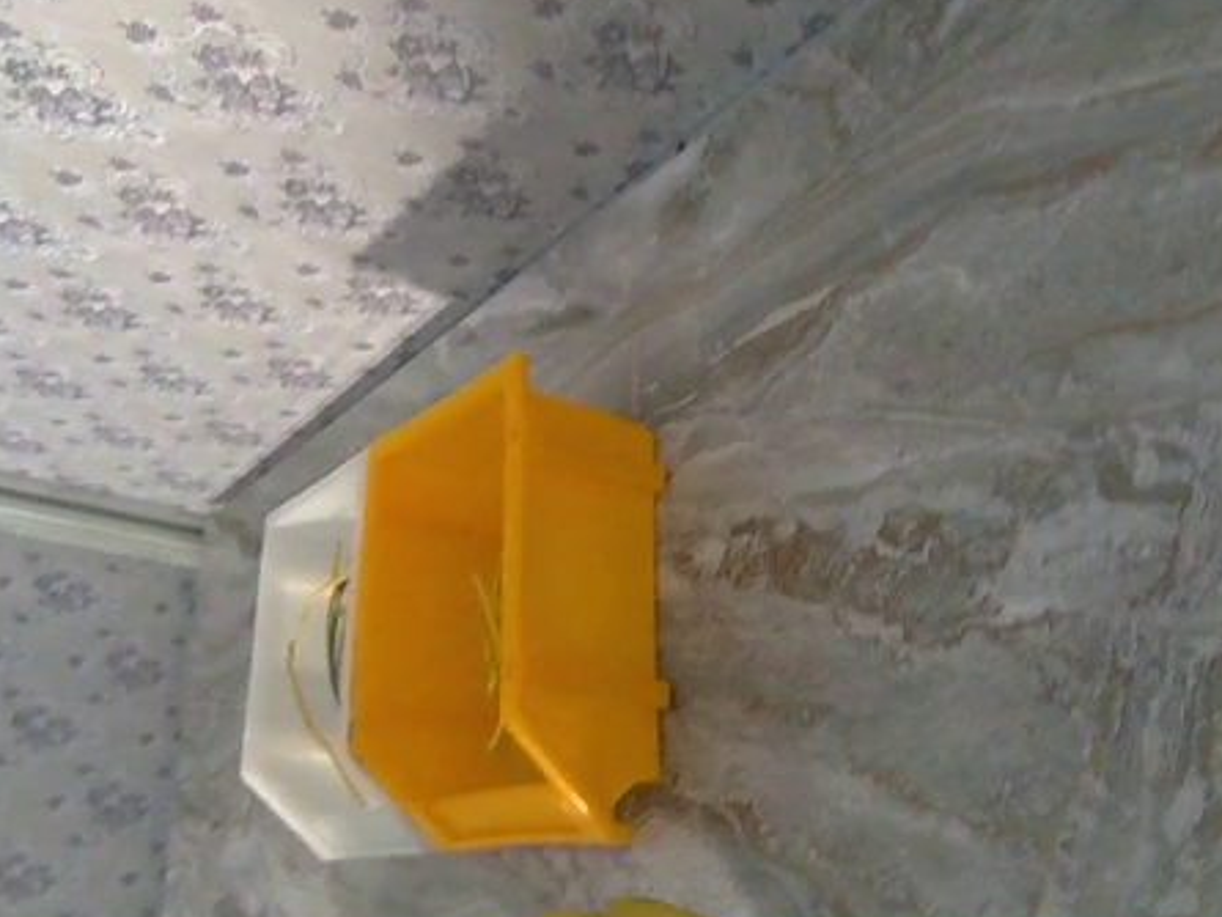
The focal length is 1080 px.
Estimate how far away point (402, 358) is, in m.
0.69
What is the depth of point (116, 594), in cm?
93.5
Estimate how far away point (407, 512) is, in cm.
48.8
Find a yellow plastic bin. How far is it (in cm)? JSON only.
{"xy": [506, 690], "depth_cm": 36.8}
